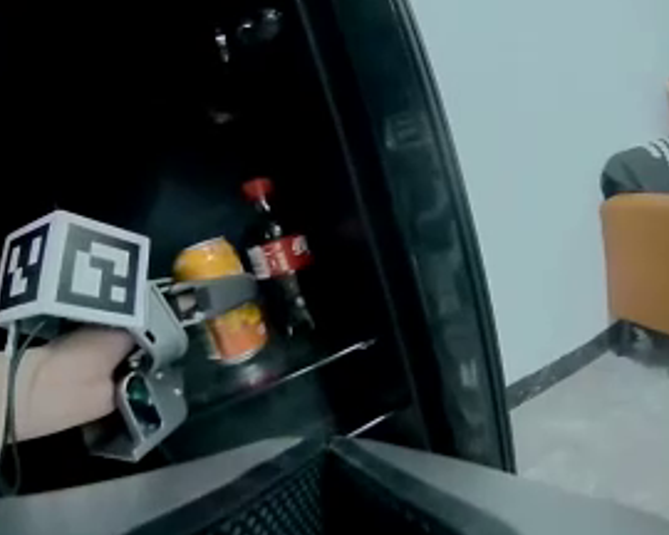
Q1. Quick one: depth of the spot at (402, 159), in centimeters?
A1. Maybe 22 centimeters.

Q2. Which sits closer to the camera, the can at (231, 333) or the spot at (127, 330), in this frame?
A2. The nearer one is the spot at (127, 330).

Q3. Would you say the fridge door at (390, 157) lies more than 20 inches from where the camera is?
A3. nope

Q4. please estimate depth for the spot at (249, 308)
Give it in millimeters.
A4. Roughly 327 millimeters from the viewpoint.

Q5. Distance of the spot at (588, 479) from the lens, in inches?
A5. Roughly 28 inches.

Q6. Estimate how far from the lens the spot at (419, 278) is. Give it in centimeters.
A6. 24 centimeters or so.

